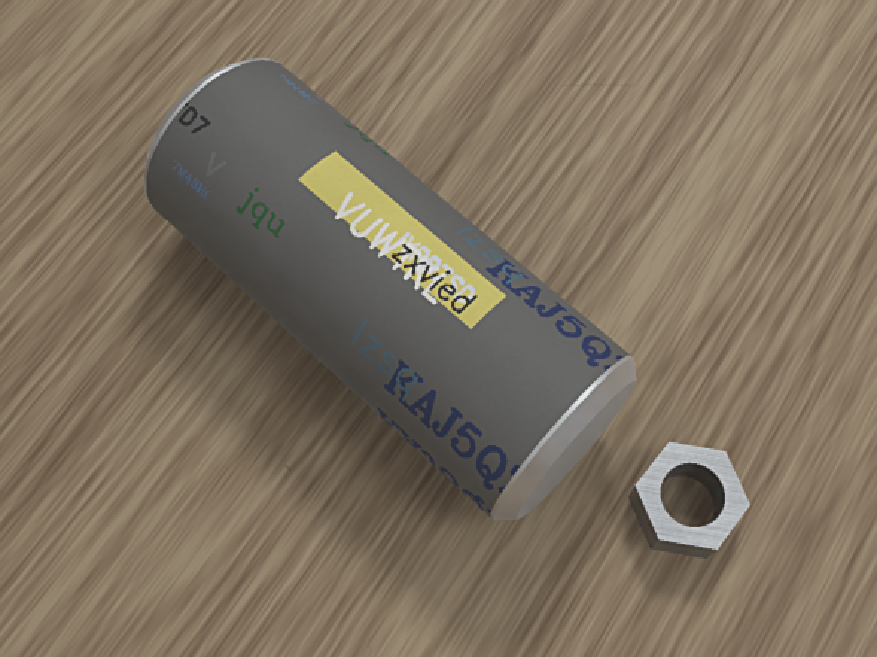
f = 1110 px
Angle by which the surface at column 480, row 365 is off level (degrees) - 15 degrees
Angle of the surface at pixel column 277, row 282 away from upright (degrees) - 33 degrees
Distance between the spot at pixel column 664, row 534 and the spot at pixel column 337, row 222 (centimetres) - 11 centimetres
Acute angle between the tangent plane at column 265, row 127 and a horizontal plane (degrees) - 6 degrees
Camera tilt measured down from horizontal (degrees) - 69 degrees
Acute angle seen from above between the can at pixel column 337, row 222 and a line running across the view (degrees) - 43 degrees
